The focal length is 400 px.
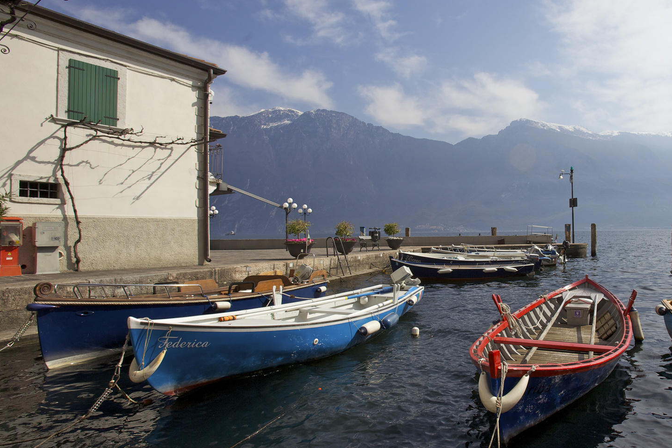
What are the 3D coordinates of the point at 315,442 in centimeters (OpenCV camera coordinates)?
(-25, 270, 488)

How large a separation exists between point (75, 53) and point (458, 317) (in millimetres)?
13513

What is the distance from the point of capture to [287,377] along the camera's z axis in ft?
22.8

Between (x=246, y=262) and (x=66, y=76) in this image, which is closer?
(x=66, y=76)

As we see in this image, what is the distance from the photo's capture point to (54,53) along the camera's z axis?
11.5 metres

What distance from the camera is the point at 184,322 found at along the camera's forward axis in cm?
671

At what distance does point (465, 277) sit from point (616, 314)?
1147cm

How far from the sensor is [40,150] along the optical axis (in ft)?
37.0

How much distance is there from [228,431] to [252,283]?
436 centimetres

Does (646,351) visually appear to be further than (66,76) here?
No

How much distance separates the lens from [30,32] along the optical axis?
1109cm

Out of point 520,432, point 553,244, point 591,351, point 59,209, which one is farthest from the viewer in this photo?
point 553,244

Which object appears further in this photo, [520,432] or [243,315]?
[243,315]

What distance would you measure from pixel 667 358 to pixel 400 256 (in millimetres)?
12975

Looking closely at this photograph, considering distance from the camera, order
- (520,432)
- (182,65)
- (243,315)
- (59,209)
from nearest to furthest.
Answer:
(520,432) → (243,315) → (59,209) → (182,65)

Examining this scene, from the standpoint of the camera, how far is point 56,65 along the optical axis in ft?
37.7

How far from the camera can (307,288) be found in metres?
10.9

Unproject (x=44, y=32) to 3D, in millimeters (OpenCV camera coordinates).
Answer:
(-8053, -5287, 11330)

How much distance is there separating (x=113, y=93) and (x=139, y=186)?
2.90 metres

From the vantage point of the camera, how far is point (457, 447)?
15.4 feet

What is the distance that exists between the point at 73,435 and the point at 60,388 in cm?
184

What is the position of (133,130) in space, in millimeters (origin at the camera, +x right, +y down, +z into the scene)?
(-6487, -2998, 12996)

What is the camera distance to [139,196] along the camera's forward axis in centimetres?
1303
